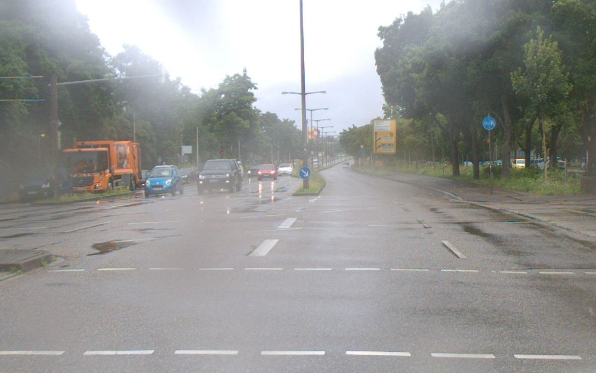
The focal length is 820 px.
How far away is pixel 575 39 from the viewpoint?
4373cm

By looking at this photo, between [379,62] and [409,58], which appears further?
[379,62]

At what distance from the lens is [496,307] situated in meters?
8.66

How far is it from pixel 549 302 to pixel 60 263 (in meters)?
7.46

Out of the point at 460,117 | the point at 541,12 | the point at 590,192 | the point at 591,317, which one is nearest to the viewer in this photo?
the point at 591,317

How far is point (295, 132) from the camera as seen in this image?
1556 inches

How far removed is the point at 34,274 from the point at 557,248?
28.2 ft

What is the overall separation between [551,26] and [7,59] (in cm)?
4948

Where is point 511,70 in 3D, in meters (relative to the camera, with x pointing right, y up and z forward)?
(11.44, 5.94, 43.05)

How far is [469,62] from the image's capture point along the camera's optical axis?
43.6 meters

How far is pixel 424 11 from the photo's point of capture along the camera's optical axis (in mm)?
62688

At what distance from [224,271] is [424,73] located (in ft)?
120

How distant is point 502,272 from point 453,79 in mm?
34513

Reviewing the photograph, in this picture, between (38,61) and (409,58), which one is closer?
(409,58)

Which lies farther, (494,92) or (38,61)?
(38,61)

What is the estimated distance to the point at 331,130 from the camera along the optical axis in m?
39.6

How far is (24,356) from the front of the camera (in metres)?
6.79

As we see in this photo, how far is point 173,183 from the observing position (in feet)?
147

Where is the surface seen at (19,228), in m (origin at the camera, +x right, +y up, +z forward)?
(-6.83, -0.99, 20.89)

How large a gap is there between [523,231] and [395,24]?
163ft

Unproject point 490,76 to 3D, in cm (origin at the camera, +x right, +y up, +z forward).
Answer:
(1078, 588, 4512)

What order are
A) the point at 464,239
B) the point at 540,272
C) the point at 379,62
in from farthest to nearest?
the point at 379,62
the point at 464,239
the point at 540,272

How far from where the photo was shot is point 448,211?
24.3m
